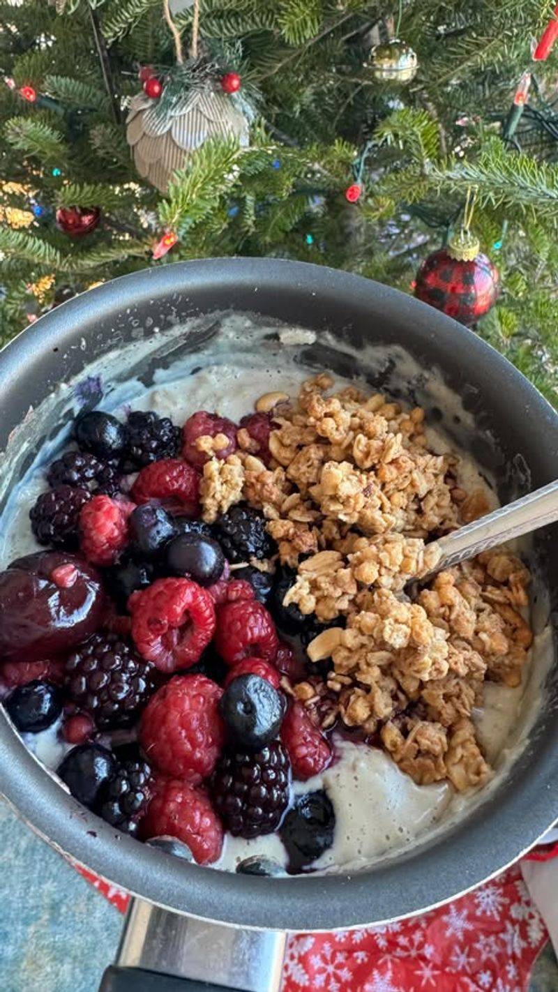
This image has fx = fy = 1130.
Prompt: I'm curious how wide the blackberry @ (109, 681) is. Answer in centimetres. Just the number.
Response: 1.9

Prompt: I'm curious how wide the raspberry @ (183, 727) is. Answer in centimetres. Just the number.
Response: 2.0

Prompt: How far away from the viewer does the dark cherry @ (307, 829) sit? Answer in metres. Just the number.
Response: 0.262

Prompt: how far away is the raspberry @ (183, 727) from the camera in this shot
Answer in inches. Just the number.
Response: 10.3

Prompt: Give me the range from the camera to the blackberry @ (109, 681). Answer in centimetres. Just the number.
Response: 26.6

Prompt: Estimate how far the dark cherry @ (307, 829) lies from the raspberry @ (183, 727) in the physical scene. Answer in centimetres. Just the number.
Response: 3.7

